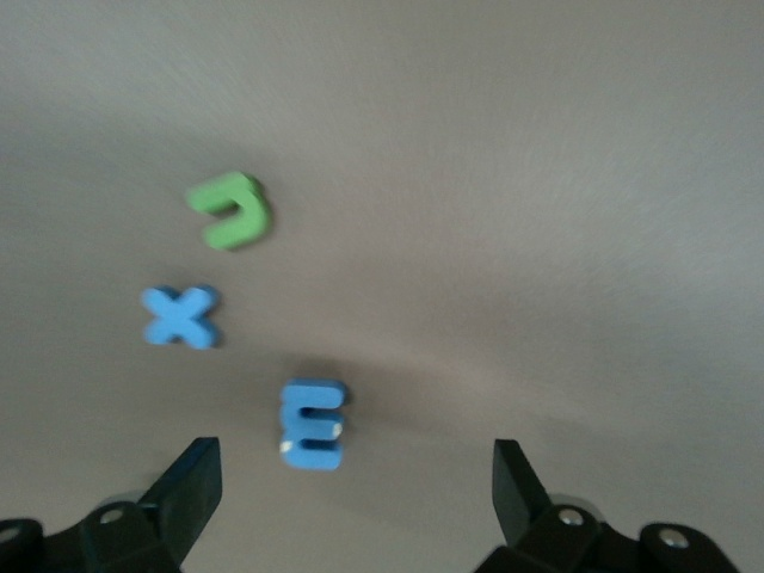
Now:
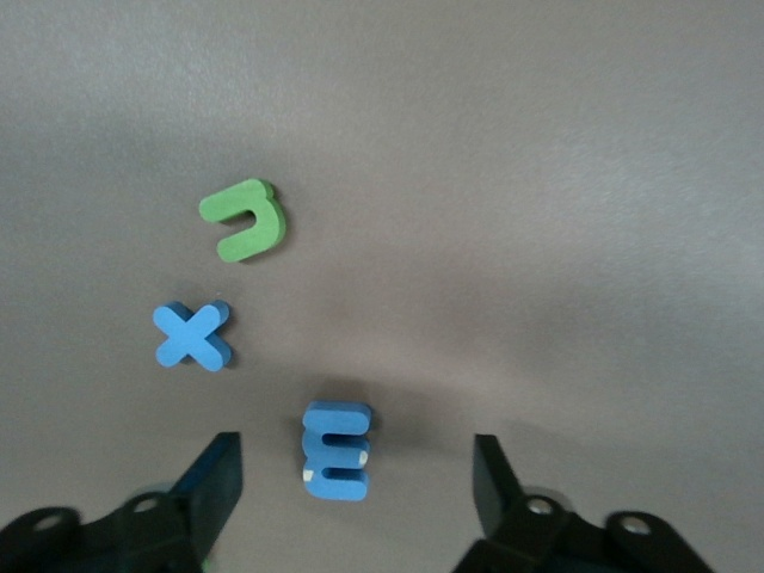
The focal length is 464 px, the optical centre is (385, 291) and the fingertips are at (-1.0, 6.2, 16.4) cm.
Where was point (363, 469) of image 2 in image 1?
[336, 440]
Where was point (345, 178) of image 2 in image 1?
[323, 175]
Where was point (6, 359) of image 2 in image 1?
[0, 338]
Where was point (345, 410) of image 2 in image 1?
[320, 386]
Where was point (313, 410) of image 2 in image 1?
[290, 385]
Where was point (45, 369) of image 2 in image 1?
[38, 347]
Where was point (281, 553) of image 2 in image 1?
[258, 520]
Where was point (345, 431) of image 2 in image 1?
[320, 405]
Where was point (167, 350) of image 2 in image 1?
[155, 329]
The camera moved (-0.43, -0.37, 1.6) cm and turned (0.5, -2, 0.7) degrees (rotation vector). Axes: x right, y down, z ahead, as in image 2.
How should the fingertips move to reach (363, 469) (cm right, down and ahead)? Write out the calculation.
Match in image 1: (336, 440)
Lens distortion: small
With the camera's turn undone = (336, 440) rotated by (-0.5, 2, -0.7) degrees = (354, 445)
Disparity in y = 445 - 469 = -24 px
Pixels from centre = 445 - 291 = 154 px
Depth = (focal length × move down - pixels from centre × move ahead) / disparity = (464 × (-0.37) - 154 × 1.6) / (-24) = (-171.68 - 246.4) / (-24) = -418.08 / (-24) = 17.4 cm
Right of the camera = (x - centre x) × depth / focal length = (363 - 385) × 17.4 / 464 = -0.8 cm
Down from the camera = (y - centre y) × depth / focal length = (469 - 291) × 17.4 / 464 = 6.7 cm
From the fingertips = (right, down, depth) - fingertips = (-0.8, 6.7, 17.4) - (-1.0, 6.2, 16.4) = (0.2, 0.5, 1.0) cm
Would closing now pinch that exact spot? maybe
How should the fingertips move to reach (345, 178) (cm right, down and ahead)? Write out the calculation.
Match in image 1: (323, 175)
Lens distortion: small
With the camera's turn undone = (323, 175) rotated by (-0.5, 2, -0.7) degrees = (338, 180)
Disparity in x = 338 - 345 = -7 px, too small to triangulate
Depth ≈ 15.5 cm
Right of the camera = (x - centre x) × depth / focal length = (345 - 385) × 15.5 / 464 = -1.3 cm
Down from the camera = (y - centre y) × depth / focal length = (178 - 291) × 15.5 / 464 = -3.8 cm
From the fingertips = (right, down, depth) - fingertips = (-1.3, -3.8, 15.5) - (-1.0, 6.2, 16.4) = (-0.3, -10.0, -0.9) cm
Would closing now pinch that exact spot? no
